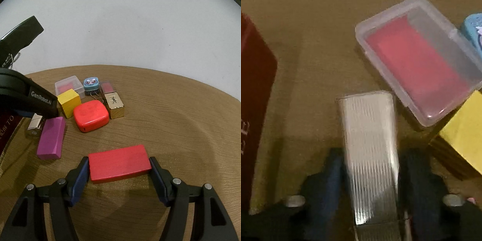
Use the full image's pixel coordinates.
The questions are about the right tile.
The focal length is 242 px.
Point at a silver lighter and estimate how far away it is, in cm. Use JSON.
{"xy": [371, 164], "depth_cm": 10.5}
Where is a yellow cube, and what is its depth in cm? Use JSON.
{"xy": [478, 137], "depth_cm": 10.1}
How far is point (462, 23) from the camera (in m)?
0.143
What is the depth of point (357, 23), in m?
0.159
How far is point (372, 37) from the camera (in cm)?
14.2
